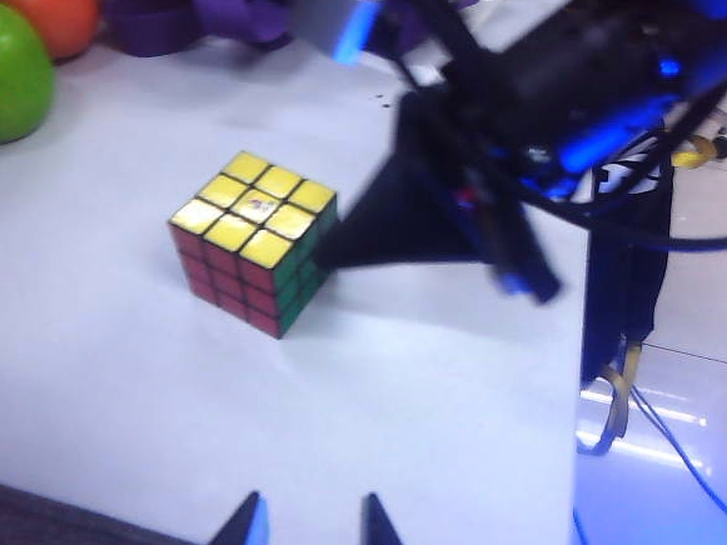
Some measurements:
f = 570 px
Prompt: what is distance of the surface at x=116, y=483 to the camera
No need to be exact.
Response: about 24 centimetres

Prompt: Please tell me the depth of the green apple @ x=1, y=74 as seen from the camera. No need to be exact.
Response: about 33 centimetres

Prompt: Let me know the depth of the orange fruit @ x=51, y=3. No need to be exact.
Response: about 37 centimetres

